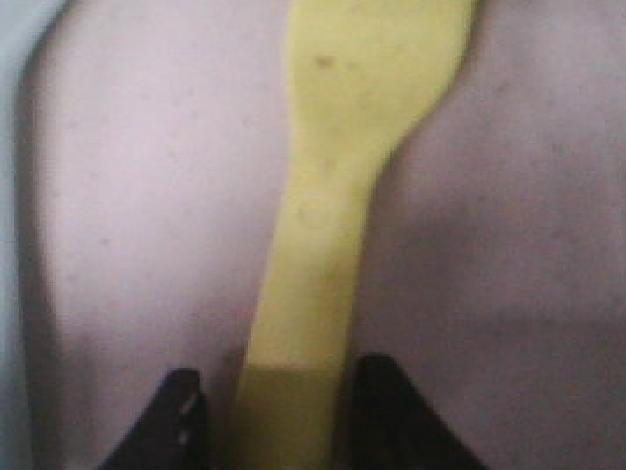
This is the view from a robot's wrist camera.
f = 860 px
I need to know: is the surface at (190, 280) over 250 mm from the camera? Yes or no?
no
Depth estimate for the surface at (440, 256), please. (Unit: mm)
It's roughly 124 mm from the lens.
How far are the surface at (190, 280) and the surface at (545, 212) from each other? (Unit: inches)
Just about 2.0 in.
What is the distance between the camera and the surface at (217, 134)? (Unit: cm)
Around 12.0 cm.
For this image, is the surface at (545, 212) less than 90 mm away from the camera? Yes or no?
no
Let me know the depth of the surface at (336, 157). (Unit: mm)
114 mm from the camera.
